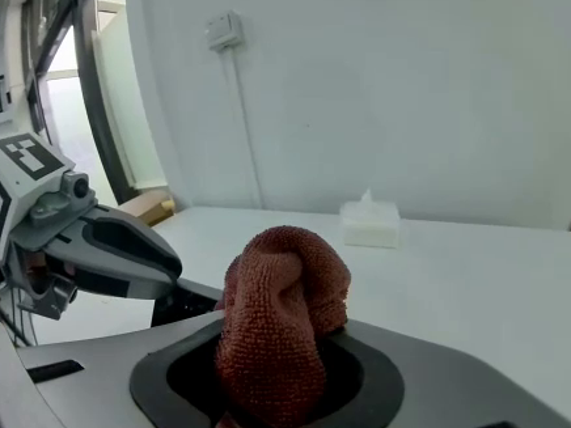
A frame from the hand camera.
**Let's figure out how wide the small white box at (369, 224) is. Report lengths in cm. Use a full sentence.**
Side to side, the width of the small white box at (369, 224) is about 9.8 centimeters.

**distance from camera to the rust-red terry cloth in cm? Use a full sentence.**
The rust-red terry cloth is at a depth of 7.3 centimeters.

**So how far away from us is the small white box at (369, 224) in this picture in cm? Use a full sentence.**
The small white box at (369, 224) is at a depth of 30.6 centimeters.

